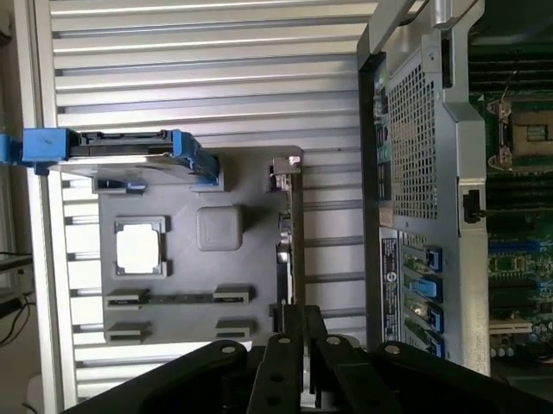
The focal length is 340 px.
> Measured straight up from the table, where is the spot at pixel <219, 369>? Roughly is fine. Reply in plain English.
Its height is 0.28 m.
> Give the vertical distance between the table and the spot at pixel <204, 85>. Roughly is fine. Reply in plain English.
It's 0.00 m up.
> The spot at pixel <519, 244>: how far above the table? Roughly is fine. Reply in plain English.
Its height is 0.02 m.
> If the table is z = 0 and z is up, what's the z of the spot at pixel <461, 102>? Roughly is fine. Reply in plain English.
It's 0.16 m up.
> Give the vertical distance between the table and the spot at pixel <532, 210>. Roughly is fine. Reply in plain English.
It's 0.02 m up.
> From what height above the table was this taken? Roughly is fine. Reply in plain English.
It's 0.37 m up.
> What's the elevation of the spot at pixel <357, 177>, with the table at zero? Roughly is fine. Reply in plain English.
Its height is 0.00 m.
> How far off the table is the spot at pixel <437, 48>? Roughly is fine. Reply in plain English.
Its height is 0.15 m.
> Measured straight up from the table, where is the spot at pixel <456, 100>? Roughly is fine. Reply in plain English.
Its height is 0.15 m.
